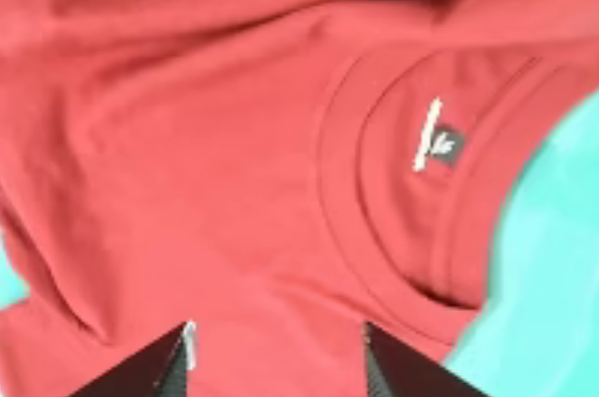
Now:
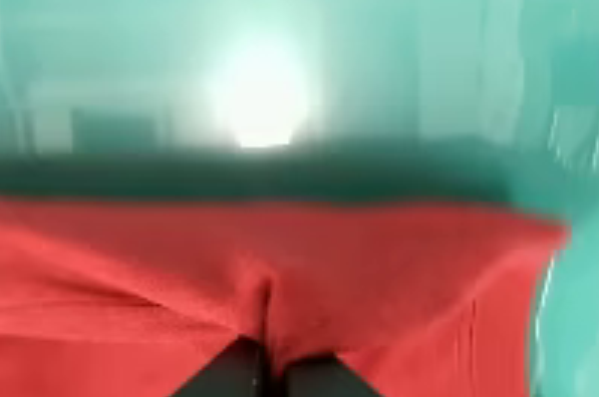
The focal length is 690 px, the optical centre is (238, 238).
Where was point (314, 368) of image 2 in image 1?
on the gripper
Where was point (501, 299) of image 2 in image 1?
out of view
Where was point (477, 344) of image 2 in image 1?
out of view
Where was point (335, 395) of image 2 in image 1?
on the gripper
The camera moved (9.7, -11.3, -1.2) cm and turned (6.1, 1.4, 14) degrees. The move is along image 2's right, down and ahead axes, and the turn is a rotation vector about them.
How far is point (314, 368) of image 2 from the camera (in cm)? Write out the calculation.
Same point in image 1: it moves with the camera, so can't triangulate
Depth: about 13.6 cm
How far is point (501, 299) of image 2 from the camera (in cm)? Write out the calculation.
Same point in image 1: out of view, so can't triangulate
Depth: about 25.9 cm
